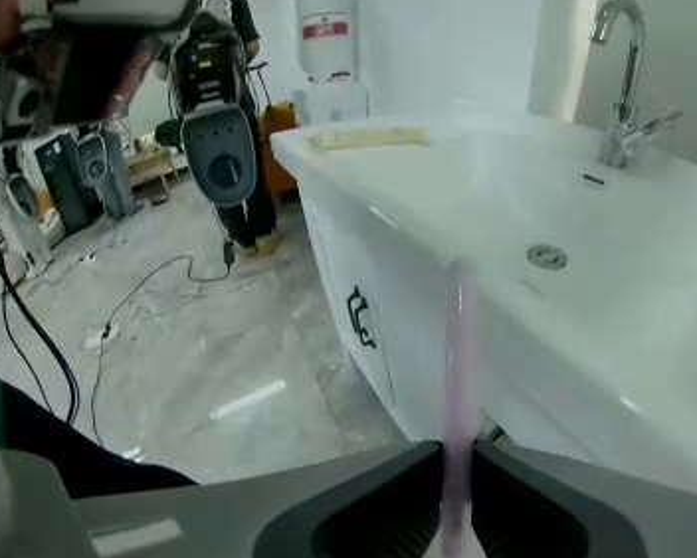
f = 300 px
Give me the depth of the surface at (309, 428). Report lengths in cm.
About 91.5cm.
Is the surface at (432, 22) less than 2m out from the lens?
Yes.
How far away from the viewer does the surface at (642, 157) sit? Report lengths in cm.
About 32.3cm.
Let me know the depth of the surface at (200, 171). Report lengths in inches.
About 56.4in.
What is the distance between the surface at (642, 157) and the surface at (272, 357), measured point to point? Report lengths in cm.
About 126.4cm.
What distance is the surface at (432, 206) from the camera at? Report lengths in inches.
About 22.3in.
